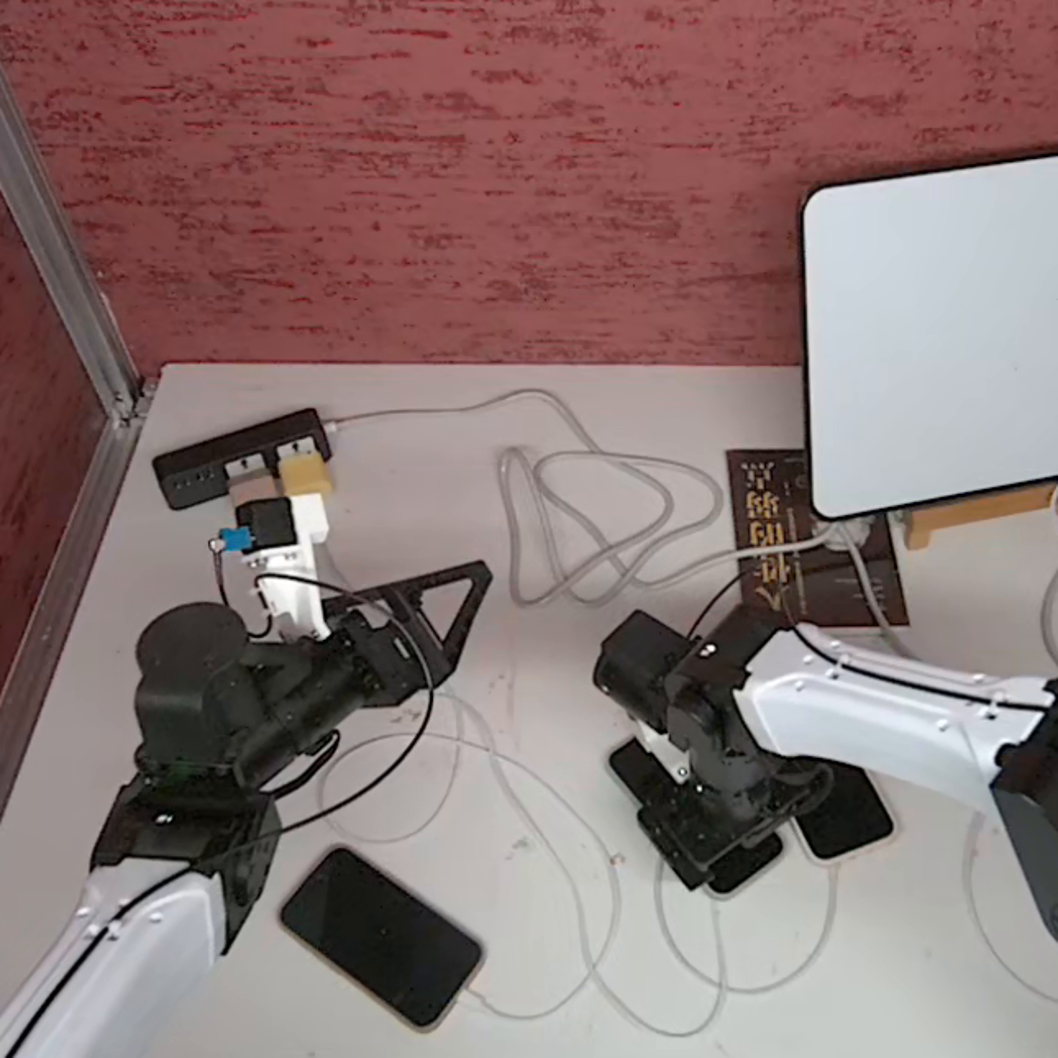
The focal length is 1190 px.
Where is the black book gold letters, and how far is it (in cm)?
(843, 578), 106.9 cm
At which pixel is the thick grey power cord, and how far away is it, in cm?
(519, 565), 109.4 cm
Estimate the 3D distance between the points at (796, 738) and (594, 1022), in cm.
32.1
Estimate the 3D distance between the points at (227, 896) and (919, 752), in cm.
35.6
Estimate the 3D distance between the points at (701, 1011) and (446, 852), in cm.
22.6
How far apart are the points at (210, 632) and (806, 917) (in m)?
0.50
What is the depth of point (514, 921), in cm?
88.1
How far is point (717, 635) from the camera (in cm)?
72.1
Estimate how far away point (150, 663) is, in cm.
61.9
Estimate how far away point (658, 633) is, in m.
0.79
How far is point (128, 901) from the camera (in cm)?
56.1
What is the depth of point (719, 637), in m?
0.72
